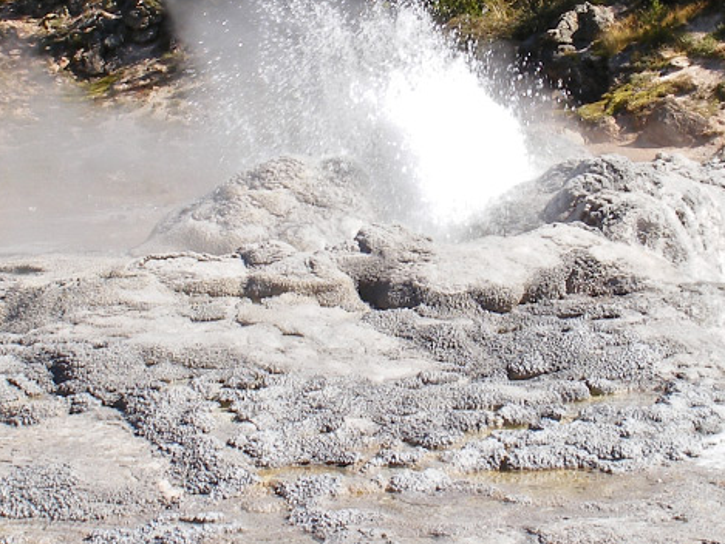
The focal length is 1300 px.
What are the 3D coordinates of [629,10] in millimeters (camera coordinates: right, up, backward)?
(5562, 5458, -26977)

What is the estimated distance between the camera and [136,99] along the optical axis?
116ft

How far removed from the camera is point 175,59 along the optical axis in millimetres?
36533

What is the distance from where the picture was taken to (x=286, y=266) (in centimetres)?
966

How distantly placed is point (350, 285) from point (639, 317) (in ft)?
6.79

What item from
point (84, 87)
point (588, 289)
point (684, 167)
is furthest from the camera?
point (84, 87)

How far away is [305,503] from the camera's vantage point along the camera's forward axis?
6.60 metres

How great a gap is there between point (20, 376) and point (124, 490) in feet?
5.21

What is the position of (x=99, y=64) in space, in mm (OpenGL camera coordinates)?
(-7734, 6122, -37916)

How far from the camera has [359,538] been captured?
6155 mm

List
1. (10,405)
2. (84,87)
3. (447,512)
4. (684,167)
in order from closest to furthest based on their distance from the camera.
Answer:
(447,512) → (10,405) → (684,167) → (84,87)

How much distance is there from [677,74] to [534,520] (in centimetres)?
1909

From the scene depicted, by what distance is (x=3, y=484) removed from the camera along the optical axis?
22.3 feet

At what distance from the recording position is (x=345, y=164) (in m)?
12.6

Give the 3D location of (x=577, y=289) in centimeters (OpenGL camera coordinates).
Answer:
(159, -13, -969)

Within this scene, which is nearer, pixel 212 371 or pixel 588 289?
pixel 212 371

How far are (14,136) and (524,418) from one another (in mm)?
28321

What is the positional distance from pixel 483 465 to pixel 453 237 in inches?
209

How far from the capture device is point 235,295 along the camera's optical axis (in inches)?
369

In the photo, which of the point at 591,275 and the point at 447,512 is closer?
the point at 447,512

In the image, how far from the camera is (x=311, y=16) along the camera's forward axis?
3528cm

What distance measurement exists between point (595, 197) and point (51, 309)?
4.64 meters

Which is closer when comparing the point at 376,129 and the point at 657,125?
the point at 376,129
